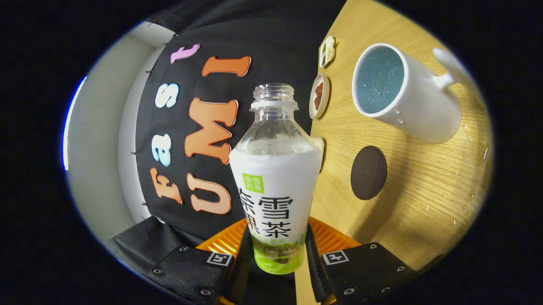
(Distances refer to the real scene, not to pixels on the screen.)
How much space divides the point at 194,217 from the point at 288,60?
123.3 cm

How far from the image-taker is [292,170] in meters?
0.074

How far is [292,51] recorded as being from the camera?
0.586 meters

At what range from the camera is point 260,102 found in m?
0.084

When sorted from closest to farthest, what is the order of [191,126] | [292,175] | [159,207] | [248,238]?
[292,175]
[248,238]
[191,126]
[159,207]

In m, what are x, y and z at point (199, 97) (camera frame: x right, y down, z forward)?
(-0.375, -0.329, 0.653)

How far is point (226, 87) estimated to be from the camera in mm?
640

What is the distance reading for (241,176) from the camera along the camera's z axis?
8.1cm

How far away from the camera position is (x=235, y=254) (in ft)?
0.243

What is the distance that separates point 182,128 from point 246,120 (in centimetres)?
36.9

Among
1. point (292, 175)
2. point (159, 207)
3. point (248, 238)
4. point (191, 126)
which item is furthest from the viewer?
point (159, 207)

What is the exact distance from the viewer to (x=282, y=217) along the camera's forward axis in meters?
0.084

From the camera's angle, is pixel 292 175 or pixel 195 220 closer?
pixel 292 175

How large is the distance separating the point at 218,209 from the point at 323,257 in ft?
2.887

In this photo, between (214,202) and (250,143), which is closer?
(250,143)

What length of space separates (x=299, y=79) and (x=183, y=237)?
140.3cm

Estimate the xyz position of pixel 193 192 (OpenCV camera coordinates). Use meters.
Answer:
(-0.479, 0.272, 0.780)

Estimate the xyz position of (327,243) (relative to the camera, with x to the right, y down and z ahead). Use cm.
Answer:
(4.0, 7.7, 8.3)

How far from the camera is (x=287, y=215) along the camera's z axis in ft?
0.275

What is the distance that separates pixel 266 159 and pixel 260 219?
0.048m

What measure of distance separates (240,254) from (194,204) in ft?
2.994

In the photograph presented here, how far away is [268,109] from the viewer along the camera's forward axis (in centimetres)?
8.4

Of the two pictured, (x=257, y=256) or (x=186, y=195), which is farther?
(x=186, y=195)
